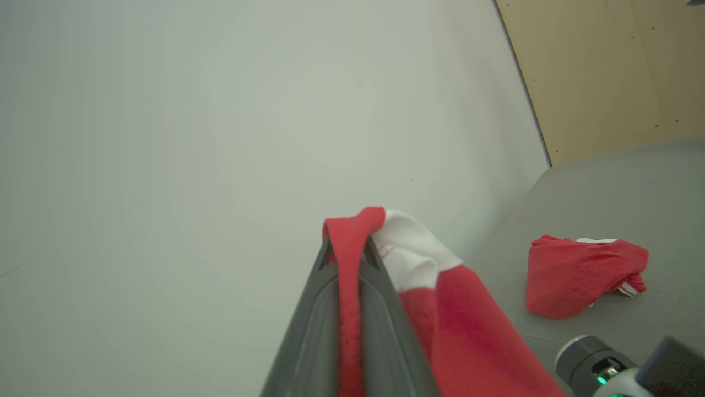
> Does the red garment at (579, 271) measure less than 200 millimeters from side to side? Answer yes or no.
Yes.
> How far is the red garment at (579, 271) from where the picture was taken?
Roughly 46.4 centimeters.
